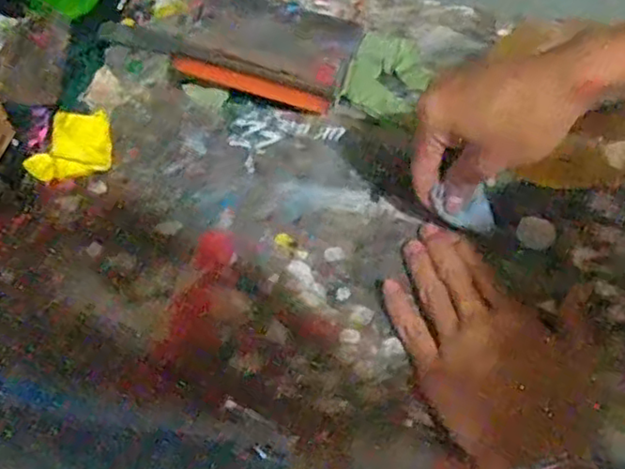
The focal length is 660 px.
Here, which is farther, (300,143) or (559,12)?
(559,12)

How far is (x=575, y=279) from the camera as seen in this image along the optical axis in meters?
0.441

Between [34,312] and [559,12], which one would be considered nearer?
[34,312]

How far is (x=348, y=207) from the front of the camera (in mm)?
482

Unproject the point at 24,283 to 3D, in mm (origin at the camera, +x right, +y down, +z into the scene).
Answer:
(-198, 34, 450)

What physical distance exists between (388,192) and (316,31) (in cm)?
16.0

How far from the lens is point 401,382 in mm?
401

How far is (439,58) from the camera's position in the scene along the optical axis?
1.856 feet

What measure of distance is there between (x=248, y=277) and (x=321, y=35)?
0.224 meters

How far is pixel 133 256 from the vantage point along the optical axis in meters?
0.461

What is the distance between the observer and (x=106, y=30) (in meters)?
0.577

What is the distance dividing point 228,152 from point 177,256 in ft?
0.322

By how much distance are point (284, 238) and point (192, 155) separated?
0.107m

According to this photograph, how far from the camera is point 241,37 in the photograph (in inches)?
21.20

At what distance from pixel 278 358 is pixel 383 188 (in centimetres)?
15.3

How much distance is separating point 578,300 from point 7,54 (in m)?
0.479

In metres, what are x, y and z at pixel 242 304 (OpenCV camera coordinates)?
(-0.047, 0.047, 0.439)

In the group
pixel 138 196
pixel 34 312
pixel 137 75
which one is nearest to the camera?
pixel 34 312

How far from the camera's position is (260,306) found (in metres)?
0.438

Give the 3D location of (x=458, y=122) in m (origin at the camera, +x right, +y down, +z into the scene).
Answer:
(0.084, -0.064, 0.375)

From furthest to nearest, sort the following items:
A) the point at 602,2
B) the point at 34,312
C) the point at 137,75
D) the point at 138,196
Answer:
1. the point at 602,2
2. the point at 137,75
3. the point at 138,196
4. the point at 34,312

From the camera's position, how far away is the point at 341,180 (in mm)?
494
